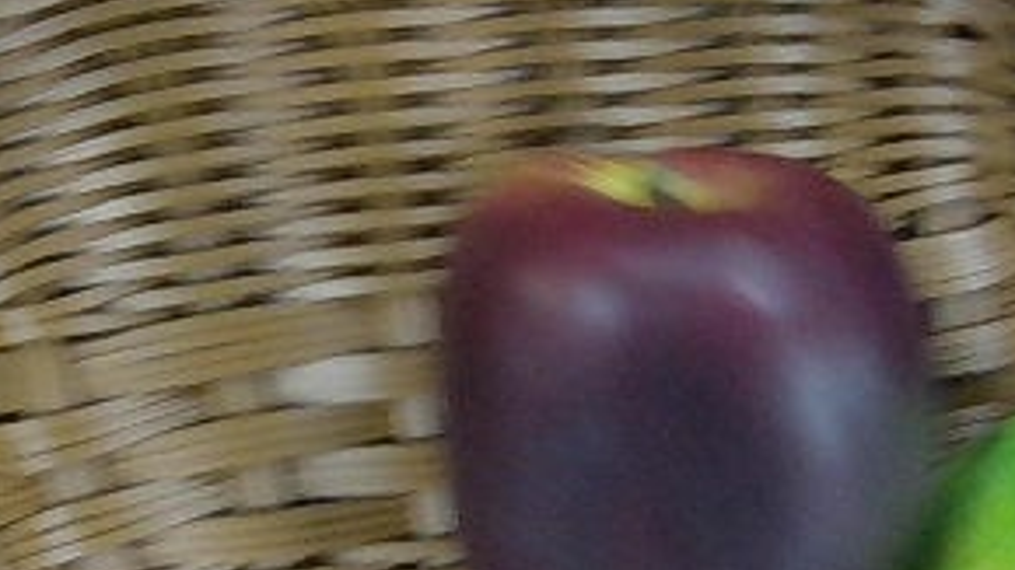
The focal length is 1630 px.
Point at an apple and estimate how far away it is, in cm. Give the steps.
Position in the image: (747, 400)
Edge pixels: (450, 460), (933, 438)
Size in the image = sqrt((933 - 450)^2 + (460 - 438)^2) = 484 px
Real size: about 7.2 cm
Depth = focal length * real size / size in the image = 1630 * 7.2 / 484 = 24.2 cm
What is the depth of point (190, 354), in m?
0.270
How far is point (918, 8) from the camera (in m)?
0.279
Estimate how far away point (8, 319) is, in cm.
26.6
